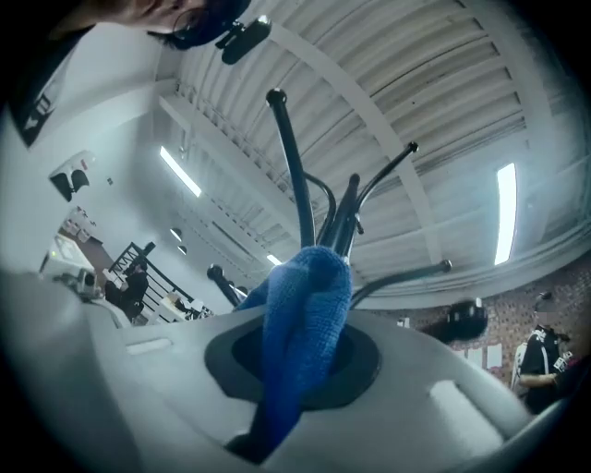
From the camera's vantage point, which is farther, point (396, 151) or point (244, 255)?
point (244, 255)

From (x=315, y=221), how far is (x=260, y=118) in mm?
1717

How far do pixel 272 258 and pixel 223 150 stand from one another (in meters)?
2.018

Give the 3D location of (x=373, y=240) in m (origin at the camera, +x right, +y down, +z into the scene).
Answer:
(1.202, 0.106, 2.070)

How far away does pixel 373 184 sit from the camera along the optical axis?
0.249 metres

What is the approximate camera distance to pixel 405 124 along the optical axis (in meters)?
0.910

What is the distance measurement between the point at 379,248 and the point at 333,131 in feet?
6.117

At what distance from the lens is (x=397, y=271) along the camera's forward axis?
227.1cm

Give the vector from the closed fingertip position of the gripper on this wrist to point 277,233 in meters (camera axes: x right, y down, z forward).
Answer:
(-0.450, -0.070, 2.915)

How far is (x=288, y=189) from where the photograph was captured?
6.883 ft

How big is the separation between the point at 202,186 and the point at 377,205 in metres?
3.758

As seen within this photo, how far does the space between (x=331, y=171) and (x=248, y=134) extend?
1.276 metres

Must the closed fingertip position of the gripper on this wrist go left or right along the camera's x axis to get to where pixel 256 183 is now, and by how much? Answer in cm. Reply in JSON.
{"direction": "left", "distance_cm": 61.1}

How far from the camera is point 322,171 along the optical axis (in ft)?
5.464

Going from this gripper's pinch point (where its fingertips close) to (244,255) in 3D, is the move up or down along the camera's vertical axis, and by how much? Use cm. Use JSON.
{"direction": "down", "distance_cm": 59.9}

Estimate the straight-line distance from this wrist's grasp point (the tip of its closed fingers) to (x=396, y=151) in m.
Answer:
1.453

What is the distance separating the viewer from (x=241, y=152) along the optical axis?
74.80 inches

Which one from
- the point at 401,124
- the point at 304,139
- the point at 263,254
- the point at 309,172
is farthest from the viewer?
the point at 263,254

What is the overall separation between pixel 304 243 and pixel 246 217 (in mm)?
3251

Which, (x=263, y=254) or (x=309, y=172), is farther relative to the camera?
(x=263, y=254)

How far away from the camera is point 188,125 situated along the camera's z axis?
147.1cm

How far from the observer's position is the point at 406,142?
102.0 cm

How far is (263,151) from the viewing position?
5.866ft

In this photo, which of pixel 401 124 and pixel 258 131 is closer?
pixel 401 124

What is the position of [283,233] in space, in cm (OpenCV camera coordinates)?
(-30.3, -1.7, 291.8)

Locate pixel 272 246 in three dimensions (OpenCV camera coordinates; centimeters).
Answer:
(-65.3, 31.2, 352.1)

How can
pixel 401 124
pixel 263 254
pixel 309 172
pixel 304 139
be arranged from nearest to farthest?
pixel 401 124
pixel 304 139
pixel 309 172
pixel 263 254
